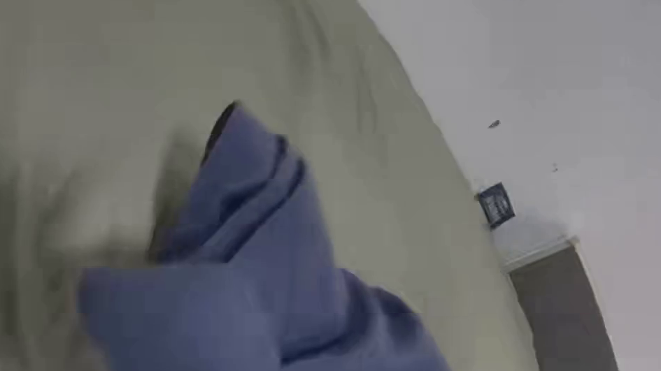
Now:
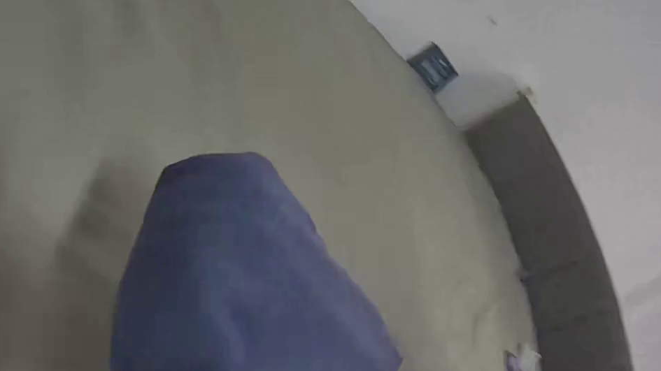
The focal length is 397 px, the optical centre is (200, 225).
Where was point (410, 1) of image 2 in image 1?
[486, 138]
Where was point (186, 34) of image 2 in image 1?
[347, 71]
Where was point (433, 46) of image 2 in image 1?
[499, 185]
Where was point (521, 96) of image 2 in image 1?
[569, 245]
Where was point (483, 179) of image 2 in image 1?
[521, 315]
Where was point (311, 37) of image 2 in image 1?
[414, 128]
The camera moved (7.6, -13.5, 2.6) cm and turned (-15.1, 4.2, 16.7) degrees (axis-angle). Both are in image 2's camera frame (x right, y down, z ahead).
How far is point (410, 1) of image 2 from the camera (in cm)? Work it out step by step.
In image 1: (486, 138)
Lens distortion: too large to triangulate
Depth: about 96.2 cm
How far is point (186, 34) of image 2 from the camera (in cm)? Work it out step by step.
In image 1: (347, 71)
Lens distortion: too large to triangulate
Depth: about 31.4 cm
